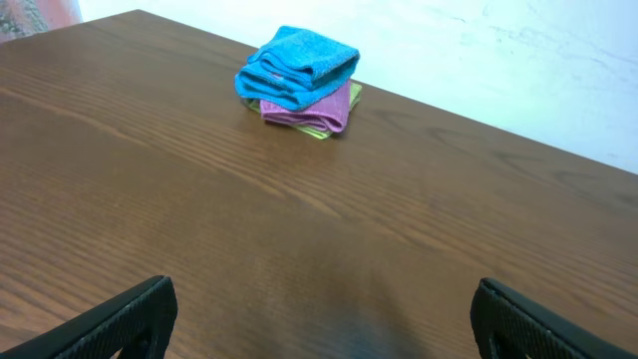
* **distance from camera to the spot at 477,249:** 33.6 centimeters
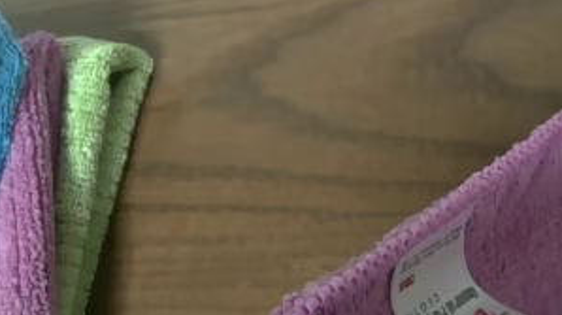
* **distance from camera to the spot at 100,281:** 24.1 centimeters
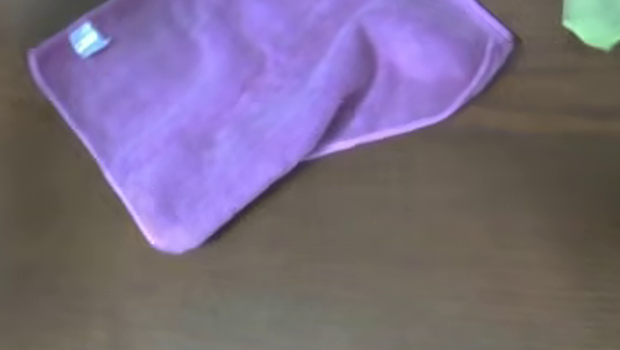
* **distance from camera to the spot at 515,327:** 32.5 centimeters
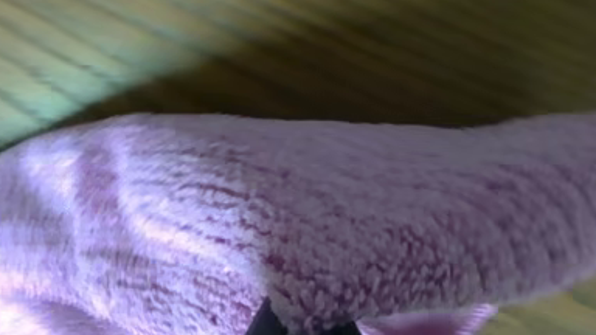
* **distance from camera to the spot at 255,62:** 18.9 centimeters
